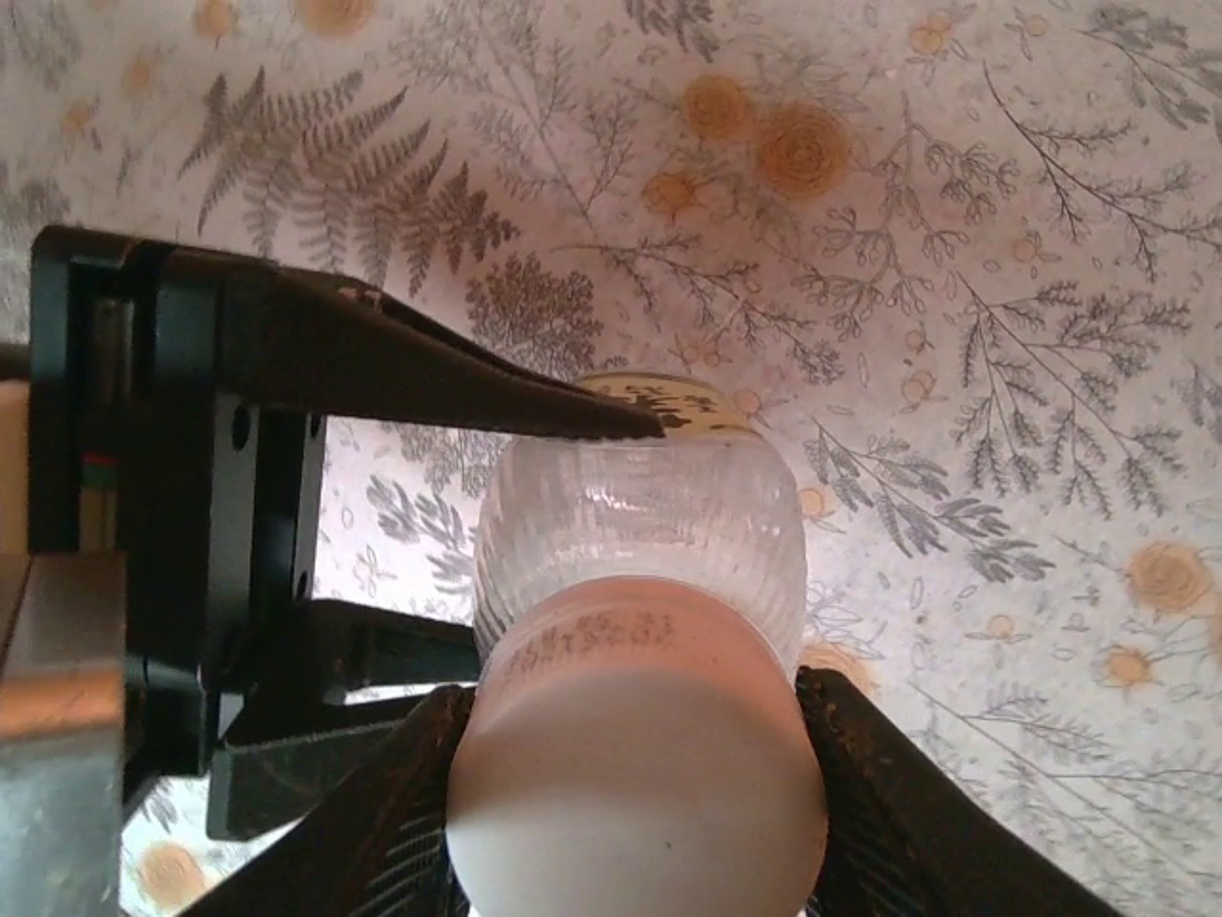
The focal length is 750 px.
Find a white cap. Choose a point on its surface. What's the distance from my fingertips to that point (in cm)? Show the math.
Where the fingertips would meet: pixel (629, 714), depth ≈ 9.6 cm
White cap: pixel (634, 778), depth ≈ 7.1 cm
Ahead = object depth - fingertip depth = 7.1 - 9.6 = -2.5 cm
Right of the fingertips ≈ 0.0 cm
Down from the fingertips ≈ -0.2 cm
Distance = sqrt(ahead^2 + right^2 + down^2) = sqrt((-2.5)^2 + 0.0^2 + (-0.2)^2) = 2.5 cm
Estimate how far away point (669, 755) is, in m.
0.072
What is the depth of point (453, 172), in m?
0.316
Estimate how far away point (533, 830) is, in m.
0.071
